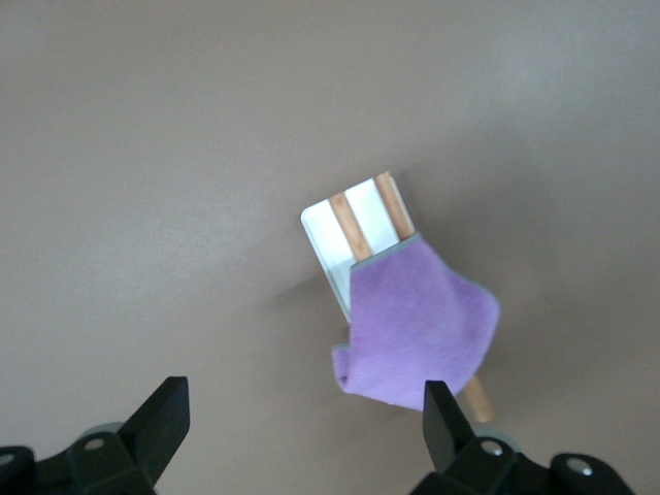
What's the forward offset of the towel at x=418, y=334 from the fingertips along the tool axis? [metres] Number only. 0.146
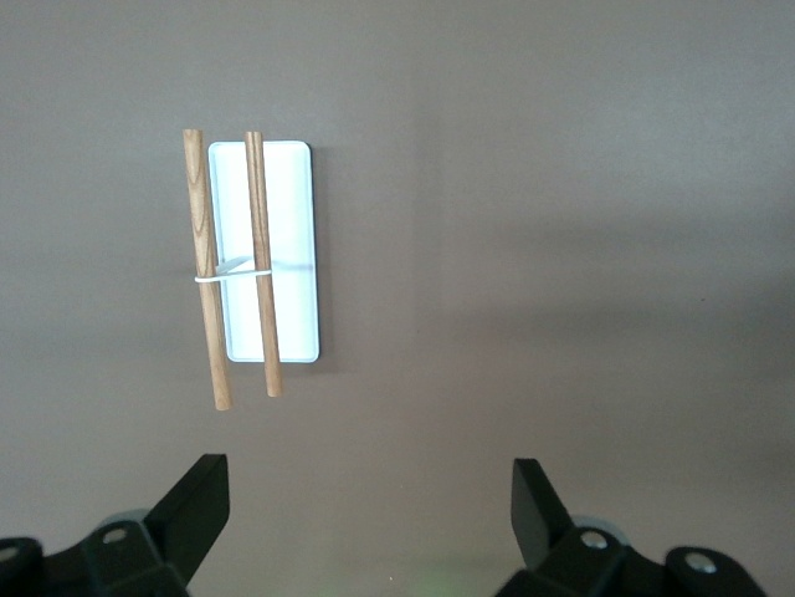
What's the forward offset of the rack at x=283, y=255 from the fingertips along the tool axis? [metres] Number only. 0.365
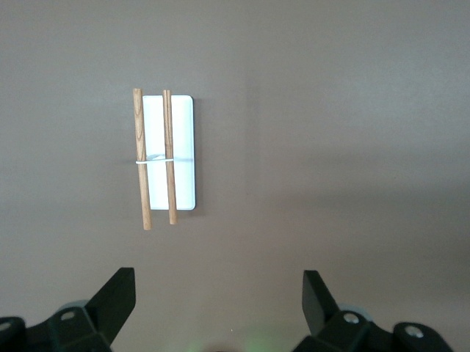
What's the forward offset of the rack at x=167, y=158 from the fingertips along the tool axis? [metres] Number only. 0.342
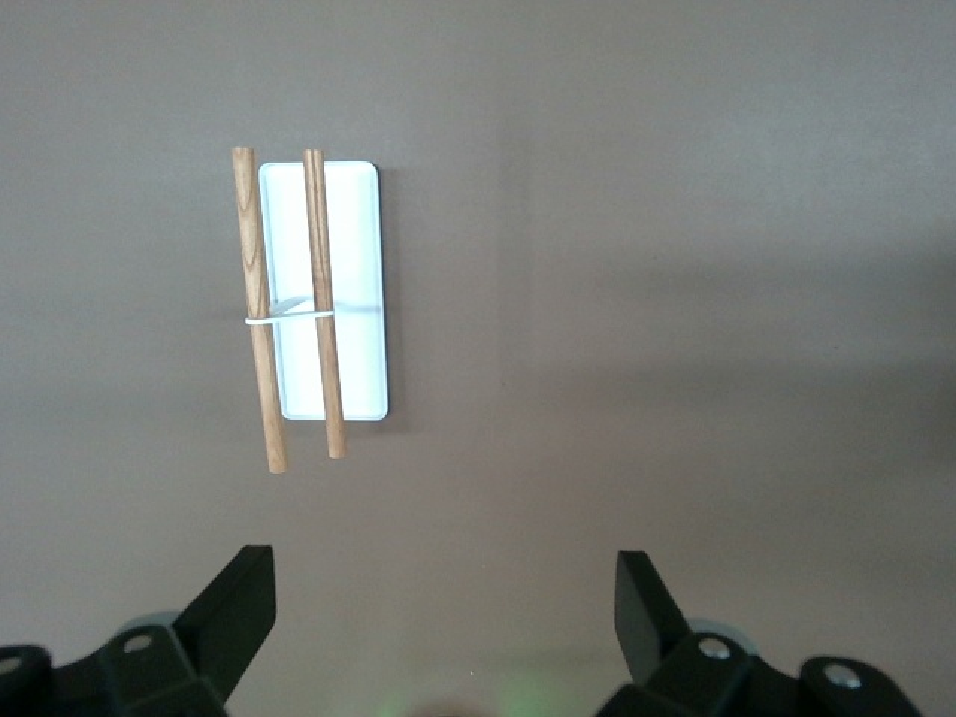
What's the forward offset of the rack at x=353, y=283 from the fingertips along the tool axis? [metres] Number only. 0.380
